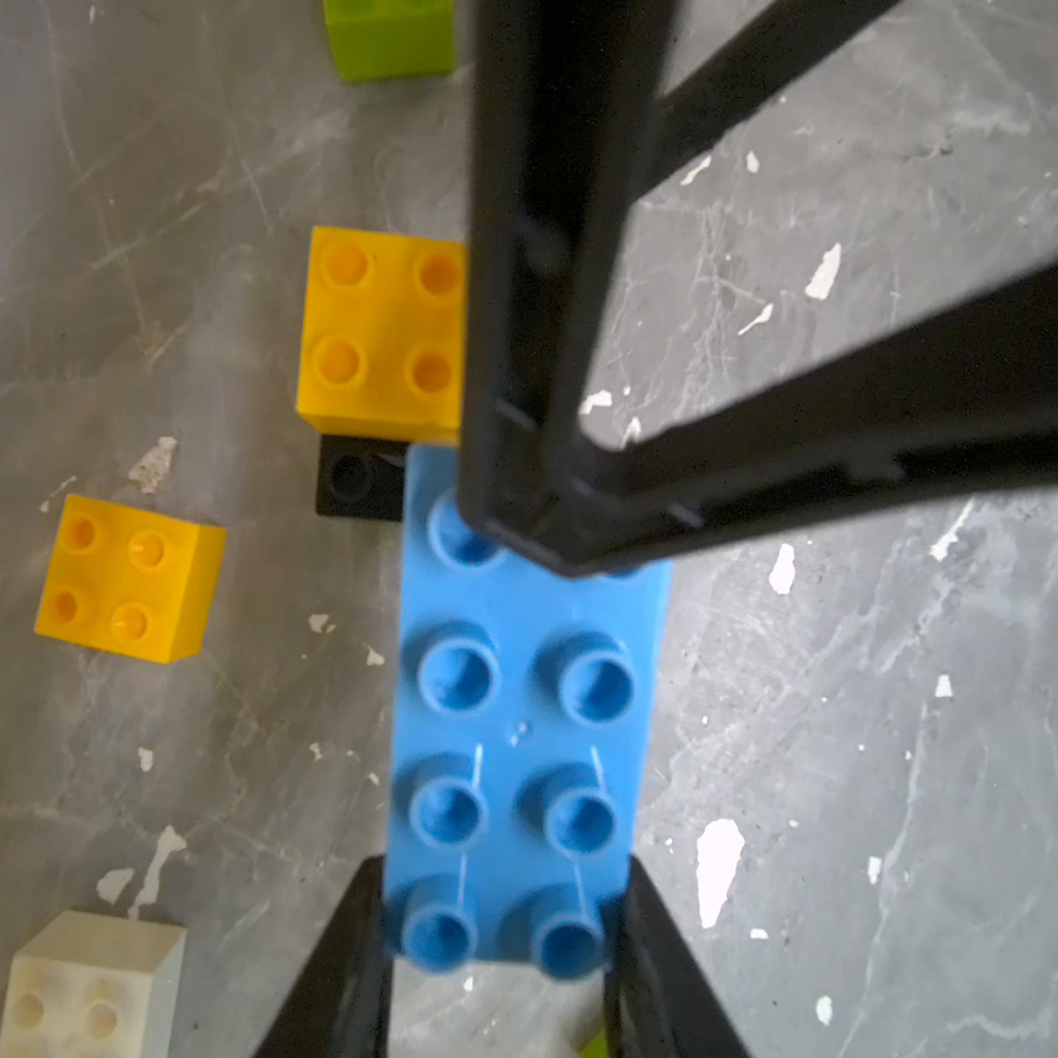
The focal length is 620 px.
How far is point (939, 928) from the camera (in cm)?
17.0
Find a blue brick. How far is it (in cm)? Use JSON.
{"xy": [528, 651], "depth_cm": 7.5}
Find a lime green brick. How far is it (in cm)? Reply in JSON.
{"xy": [374, 48], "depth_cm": 15.9}
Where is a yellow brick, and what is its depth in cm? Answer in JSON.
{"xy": [133, 562], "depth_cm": 14.0}
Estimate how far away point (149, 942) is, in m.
0.15
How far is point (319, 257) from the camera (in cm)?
10.9
